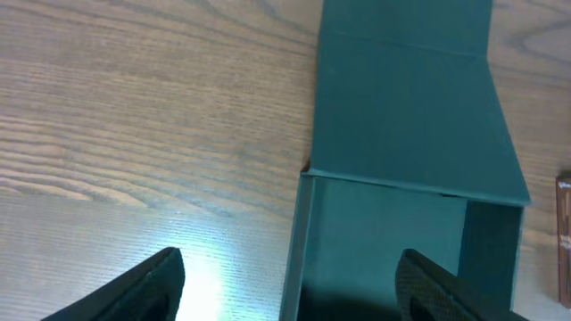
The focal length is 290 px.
### Measure pixel (509, 70) to pixel (474, 115), straight line.
(1) 111mm
(2) 25mm
(3) 41mm
(4) 68mm
1

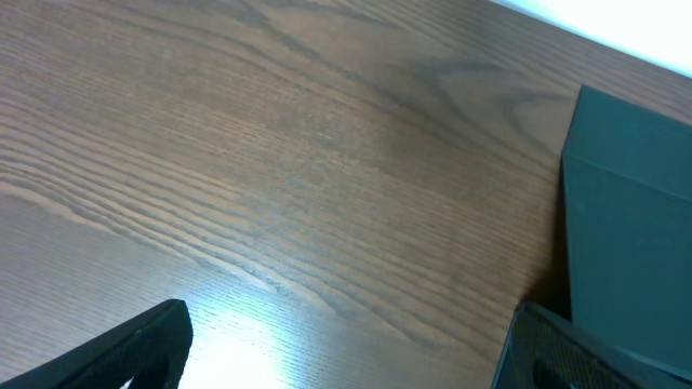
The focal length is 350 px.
### Measure pixel (647, 115) to pixel (194, 272), straight line.
(1) 255mm
(2) 485mm
(3) 1755mm
(4) 923mm
2

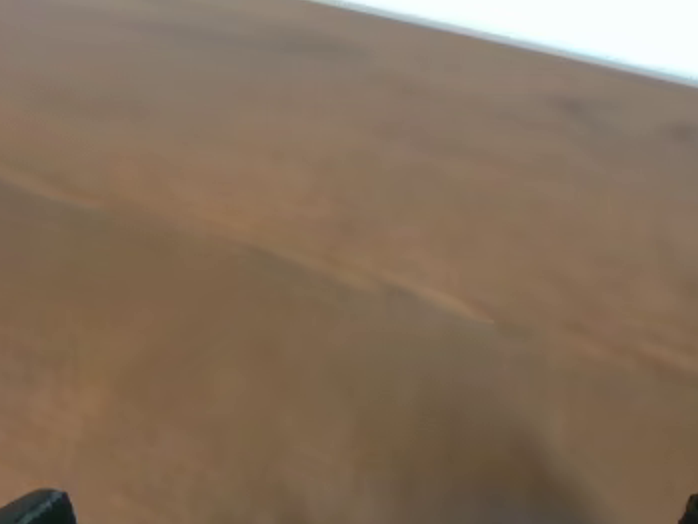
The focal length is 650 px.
### Measure pixel (365, 291) to pixel (103, 251), straight line.
(1) 88mm
(2) 137mm
(3) 56mm
2

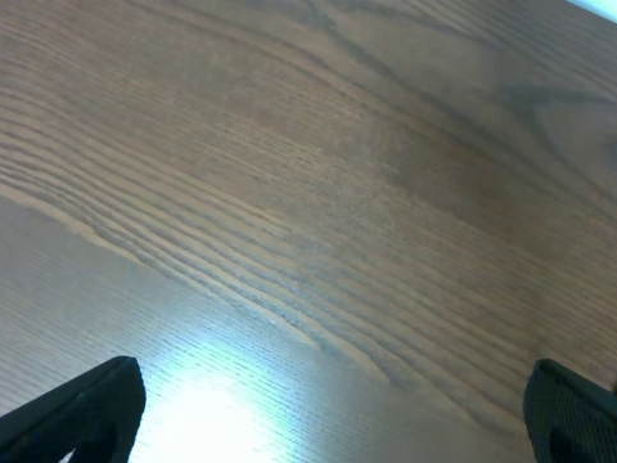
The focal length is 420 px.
### Measure pixel (32, 169) to pixel (215, 149), straight line.
(1) 304mm
(2) 150mm
(3) 618mm
(4) 1253mm
2

